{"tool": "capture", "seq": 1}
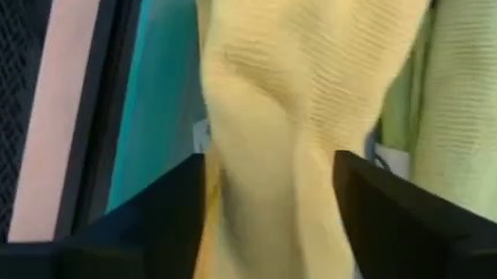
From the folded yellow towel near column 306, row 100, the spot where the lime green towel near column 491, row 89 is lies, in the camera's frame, 6 cm to the right, 0 cm up and 1 cm forward.
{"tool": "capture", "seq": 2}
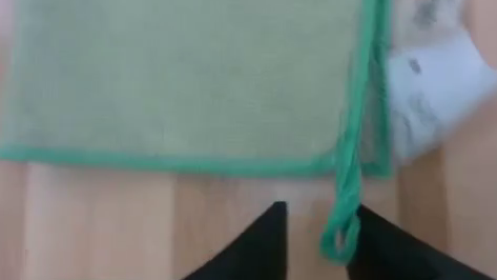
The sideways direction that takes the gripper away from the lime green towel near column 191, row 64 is right.
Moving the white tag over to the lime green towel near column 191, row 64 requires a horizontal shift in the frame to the left.
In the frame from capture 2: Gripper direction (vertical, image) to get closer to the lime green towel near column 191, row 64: up.
